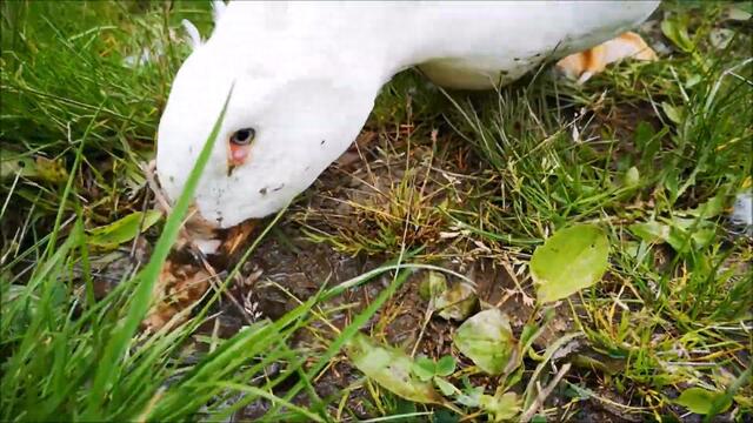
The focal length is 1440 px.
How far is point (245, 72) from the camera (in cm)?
46.0
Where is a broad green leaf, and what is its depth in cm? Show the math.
Pixel: (391, 370)
Opposite edges: (348, 342), (440, 403)
Span in the image = sqrt((440 - 348)^2 + (403 - 342)^2) = 110 px
True span: about 3.5 cm
Distance = focal length * true span / span in the image = 1440 * 3.5 / 110 = 45.8 cm
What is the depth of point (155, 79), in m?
0.561
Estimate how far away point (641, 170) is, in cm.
53.4
